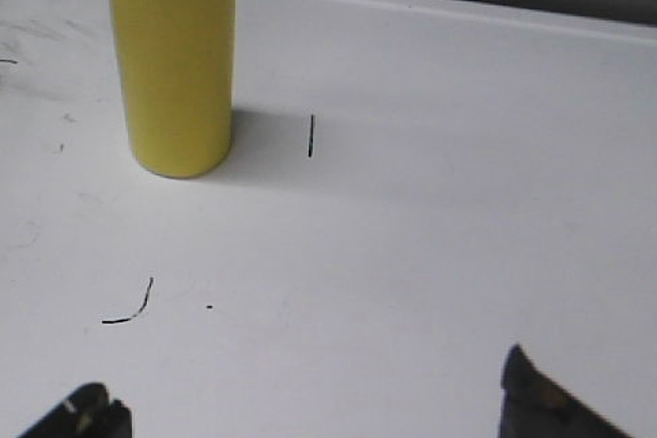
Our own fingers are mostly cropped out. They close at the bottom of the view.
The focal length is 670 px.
Is 50 cm more than the distance from the fingertips to the bottle? Reply YES or NO.

YES

